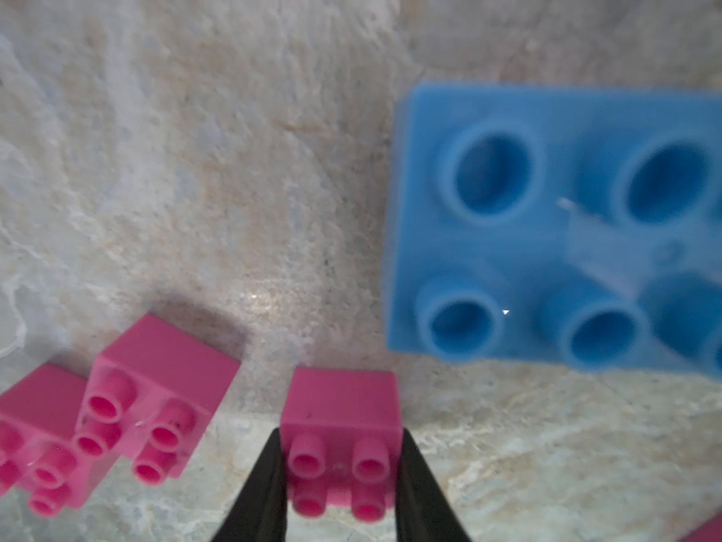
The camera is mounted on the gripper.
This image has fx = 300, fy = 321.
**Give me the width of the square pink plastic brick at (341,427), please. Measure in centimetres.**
About 3.1 centimeters

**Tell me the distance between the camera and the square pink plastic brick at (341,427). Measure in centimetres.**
About 7.7 centimeters

